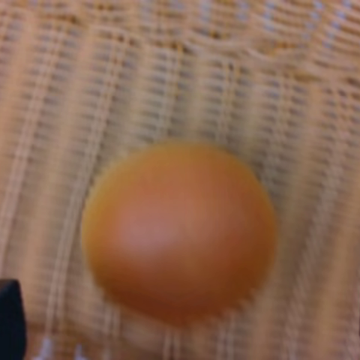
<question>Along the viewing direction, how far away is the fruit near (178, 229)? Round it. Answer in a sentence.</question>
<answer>The fruit near (178, 229) sits 15 centimeters from the camera.</answer>
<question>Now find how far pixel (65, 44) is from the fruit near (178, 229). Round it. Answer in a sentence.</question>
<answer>The vector from the fruit near (178, 229) to pixel (65, 44) has a length of 10 centimeters.</answer>
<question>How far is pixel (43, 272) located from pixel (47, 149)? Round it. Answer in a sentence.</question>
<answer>Between pixel (43, 272) and pixel (47, 149), the distance is 5 centimeters.</answer>
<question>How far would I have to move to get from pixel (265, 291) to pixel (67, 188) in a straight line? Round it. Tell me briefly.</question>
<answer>Straight-line distance, pixel (265, 291) to pixel (67, 188): 9 centimeters.</answer>
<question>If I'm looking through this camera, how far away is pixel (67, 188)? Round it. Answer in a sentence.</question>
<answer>The camera sees pixel (67, 188) at a depth of 19 centimeters.</answer>
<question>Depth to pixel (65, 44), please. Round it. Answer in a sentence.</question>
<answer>The distance from the camera to pixel (65, 44) is 20 centimeters.</answer>
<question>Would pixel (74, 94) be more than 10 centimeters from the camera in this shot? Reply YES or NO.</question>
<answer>YES</answer>
